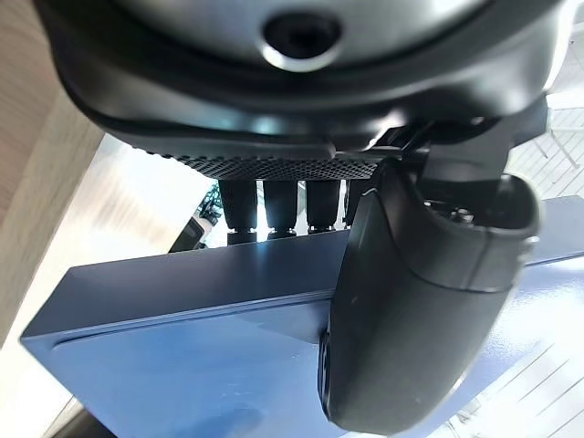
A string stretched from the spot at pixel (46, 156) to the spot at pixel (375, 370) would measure 0.150 metres.
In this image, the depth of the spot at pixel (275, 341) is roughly 0.110 metres.
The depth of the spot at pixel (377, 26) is 0.040 metres.
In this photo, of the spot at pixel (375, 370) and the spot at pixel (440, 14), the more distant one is the spot at pixel (375, 370).
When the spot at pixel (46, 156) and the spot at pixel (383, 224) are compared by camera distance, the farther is the spot at pixel (46, 156).
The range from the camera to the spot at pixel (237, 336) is 0.107 metres.
